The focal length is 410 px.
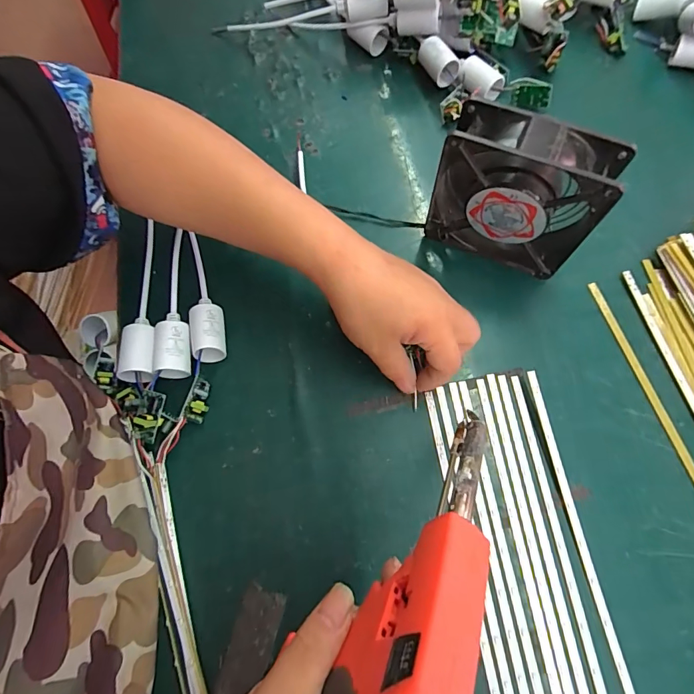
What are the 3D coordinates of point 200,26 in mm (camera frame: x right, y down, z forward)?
(-181, -395, 512)

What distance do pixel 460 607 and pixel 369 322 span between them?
16.9 cm

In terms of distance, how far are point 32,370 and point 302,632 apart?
0.683 feet

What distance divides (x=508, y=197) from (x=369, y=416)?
196mm

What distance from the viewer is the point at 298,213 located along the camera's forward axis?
0.28m

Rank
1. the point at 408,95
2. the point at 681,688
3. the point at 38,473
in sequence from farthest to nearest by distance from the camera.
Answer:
the point at 408,95
the point at 681,688
the point at 38,473

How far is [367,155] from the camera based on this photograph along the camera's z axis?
1.398 feet

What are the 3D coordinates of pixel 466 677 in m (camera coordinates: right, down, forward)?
(0.045, 0.125, 0.157)

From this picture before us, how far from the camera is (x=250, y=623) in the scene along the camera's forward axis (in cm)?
29.2

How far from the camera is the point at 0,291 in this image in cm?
25.5

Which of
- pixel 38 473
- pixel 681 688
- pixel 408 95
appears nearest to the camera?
pixel 38 473

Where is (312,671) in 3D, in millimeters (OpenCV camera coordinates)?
(-16, 149, 191)

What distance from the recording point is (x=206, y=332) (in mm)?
335

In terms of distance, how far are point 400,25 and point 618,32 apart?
0.790 feet

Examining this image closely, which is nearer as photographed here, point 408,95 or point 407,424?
point 407,424

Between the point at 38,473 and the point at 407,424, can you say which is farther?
the point at 407,424

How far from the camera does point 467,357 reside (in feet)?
1.15

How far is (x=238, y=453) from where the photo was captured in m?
0.33

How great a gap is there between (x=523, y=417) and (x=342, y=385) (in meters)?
0.15

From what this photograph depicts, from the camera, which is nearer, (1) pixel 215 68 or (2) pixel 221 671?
(2) pixel 221 671

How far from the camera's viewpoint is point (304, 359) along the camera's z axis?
1.160 ft

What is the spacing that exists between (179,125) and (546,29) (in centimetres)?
40.3

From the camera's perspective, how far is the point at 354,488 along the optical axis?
1.046 ft
